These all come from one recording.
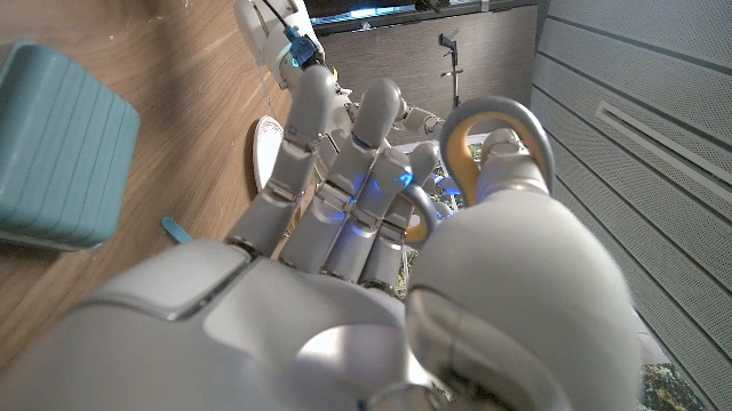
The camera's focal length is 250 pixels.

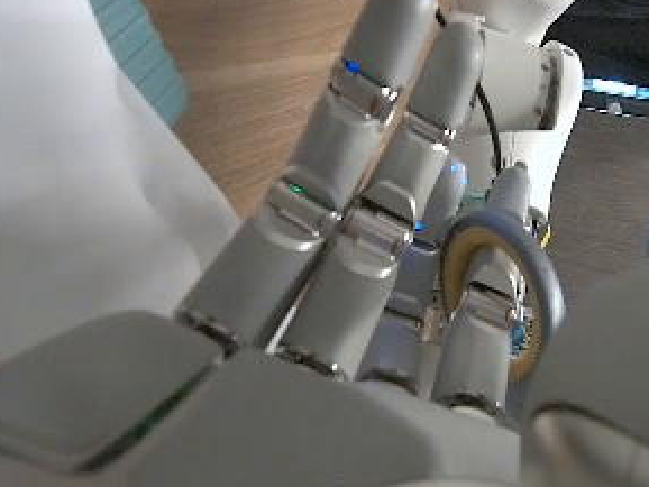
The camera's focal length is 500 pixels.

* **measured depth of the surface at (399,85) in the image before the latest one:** 1954 millimeters
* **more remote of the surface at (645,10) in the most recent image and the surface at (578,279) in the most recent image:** the surface at (578,279) in the most recent image
